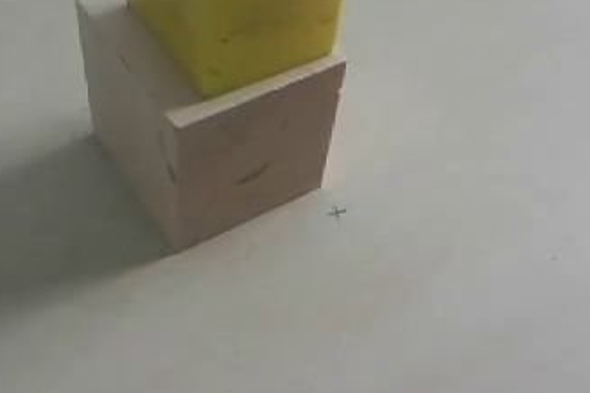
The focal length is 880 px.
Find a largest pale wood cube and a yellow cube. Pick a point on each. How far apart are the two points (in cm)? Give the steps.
Largest pale wood cube: at (216, 162), depth ≈ 35.1 cm
Yellow cube: at (242, 9), depth ≈ 30.2 cm
Difference across the image ≈ 4.5 cm
Depth difference = 35.1 − 30.2 = 4.9 cm
Distance = √(difference across the image² + depth difference²) = √(4.5² + 4.9²) = 6.7 cm
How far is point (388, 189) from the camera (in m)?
0.42
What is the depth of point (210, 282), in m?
0.38
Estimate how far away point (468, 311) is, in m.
0.39
